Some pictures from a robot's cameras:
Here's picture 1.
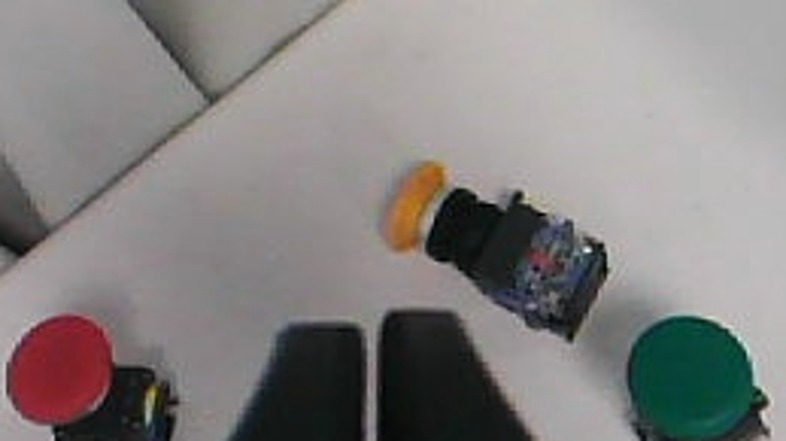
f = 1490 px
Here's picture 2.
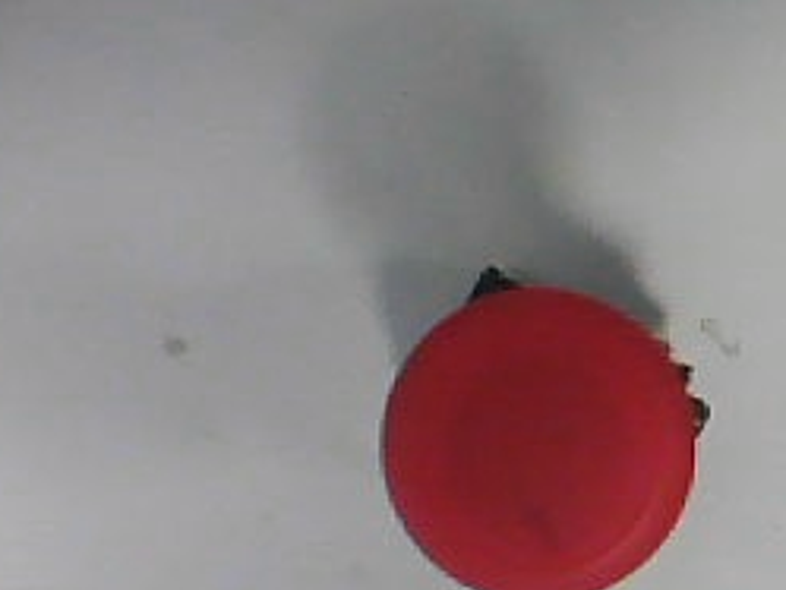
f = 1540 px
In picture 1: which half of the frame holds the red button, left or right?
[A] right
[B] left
B
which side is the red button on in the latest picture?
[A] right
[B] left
A
